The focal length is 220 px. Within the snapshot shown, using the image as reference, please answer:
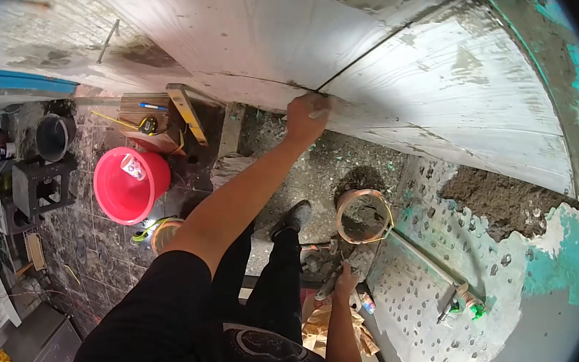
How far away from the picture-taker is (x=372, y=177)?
3.983 ft

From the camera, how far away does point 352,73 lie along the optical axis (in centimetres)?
26.1

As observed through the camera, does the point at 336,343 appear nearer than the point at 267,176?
No

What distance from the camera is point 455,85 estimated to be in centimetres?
18.2

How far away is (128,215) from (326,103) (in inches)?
40.34

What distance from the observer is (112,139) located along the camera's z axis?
101.1 centimetres

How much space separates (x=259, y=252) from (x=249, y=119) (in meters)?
0.70

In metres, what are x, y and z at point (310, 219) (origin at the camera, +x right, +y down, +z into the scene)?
(0.116, 0.205, 1.182)

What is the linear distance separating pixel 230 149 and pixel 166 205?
0.57 m

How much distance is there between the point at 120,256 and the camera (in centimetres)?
113.7

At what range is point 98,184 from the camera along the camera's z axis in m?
0.76

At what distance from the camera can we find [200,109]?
3.374ft

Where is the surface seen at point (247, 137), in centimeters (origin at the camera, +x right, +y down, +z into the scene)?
(-20.3, -21.4, 106.4)

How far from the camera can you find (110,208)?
2.598ft

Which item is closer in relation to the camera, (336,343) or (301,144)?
(301,144)

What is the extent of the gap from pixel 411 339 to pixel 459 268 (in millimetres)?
432

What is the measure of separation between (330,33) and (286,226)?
979 millimetres

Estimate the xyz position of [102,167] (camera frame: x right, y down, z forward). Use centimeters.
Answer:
(-88.6, -7.9, 78.5)

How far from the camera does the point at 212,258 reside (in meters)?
0.27

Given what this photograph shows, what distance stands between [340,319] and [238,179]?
1.375 ft
